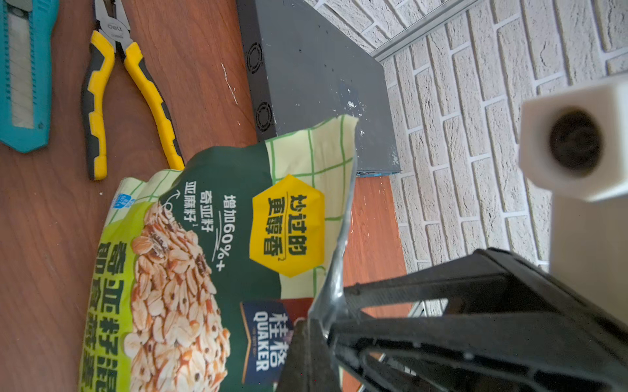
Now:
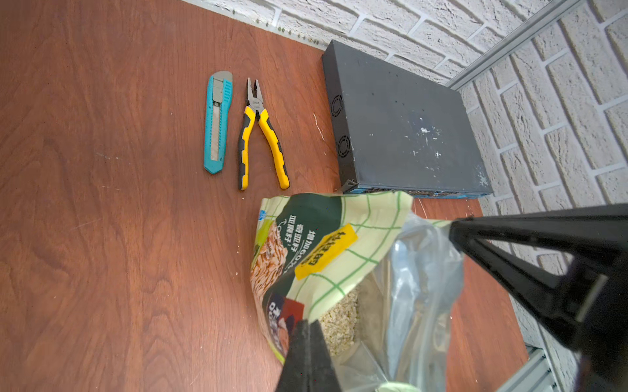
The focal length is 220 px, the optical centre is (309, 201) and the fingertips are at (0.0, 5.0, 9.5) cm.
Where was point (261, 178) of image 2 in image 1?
[135, 159]
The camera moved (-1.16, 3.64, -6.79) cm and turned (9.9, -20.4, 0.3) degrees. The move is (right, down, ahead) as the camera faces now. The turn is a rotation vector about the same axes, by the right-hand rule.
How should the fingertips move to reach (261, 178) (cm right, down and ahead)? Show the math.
Same point in image 1: (135, 159)
Lens distortion: small
With the camera's turn undone = (135, 159) rotated by (-9.9, 20.4, -0.3) degrees = (239, 202)
Disparity in y = 202 - 178 = 24 px
Pixels from centre = 202 - 201 = 1 px
Depth = (focal length × move down - pixels from centre × move ahead) / disparity = (220 × 3.64 - 1 × (-6.79)) / 24 = (800.8 - (-6.79)) / 24 = 807.59 / 24 = 33.6 cm
Right of the camera ≈ -7.4 cm
Down from the camera ≈ -3.3 cm
Offset = (right, down, depth) - fingertips = (-7.4, -3.3, 33.6) - (0.0, 5.0, 9.5) = (-7.4, -8.3, 24.1) cm
If I closed now, would that point be between the fingertips? no
